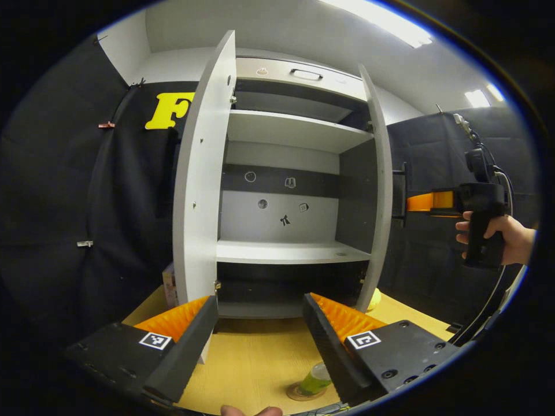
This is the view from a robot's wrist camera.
Q: In this image, is the cabinet at (x=289, y=173) over 50 cm away from the camera?
A: Yep.
Q: Which is further into the scene, the spot at pixel (x=265, y=330) or the spot at pixel (x=413, y=170)?
A: The spot at pixel (x=413, y=170).
Q: At what distance from the camera does the spot at pixel (x=312, y=201) appear, in centimetres?
A: 76.9 cm.
Q: which one closer to camera, the spot at pixel (x=293, y=304) or the spot at pixel (x=144, y=184)?
A: The spot at pixel (x=293, y=304).
Q: How far is the spot at pixel (x=134, y=94) from me, looking through this camera, in centimetres?
A: 68.5 cm.
